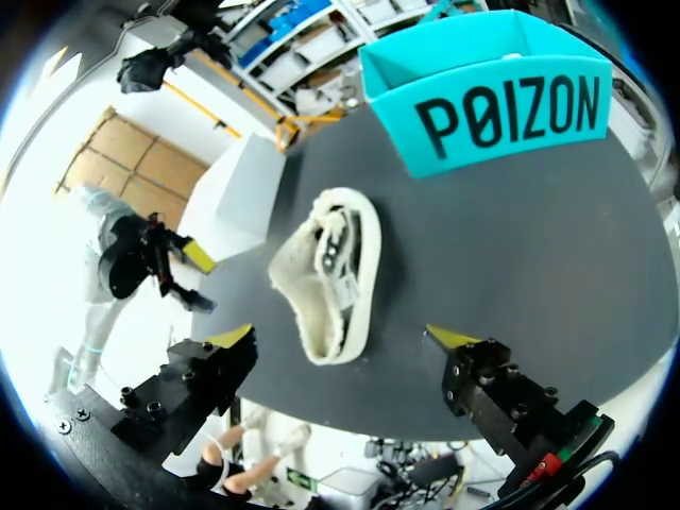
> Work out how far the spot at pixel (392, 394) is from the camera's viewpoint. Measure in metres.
I'd estimate 0.23 m.
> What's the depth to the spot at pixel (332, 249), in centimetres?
Roughly 27 cm from the viewpoint.
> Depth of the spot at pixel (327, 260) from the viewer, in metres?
It's 0.26 m away.
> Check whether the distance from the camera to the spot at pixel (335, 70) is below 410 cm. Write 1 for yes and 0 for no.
1
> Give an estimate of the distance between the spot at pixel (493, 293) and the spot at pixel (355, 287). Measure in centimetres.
The distance is about 17 cm.
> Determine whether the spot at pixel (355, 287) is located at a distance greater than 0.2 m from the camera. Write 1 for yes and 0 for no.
1
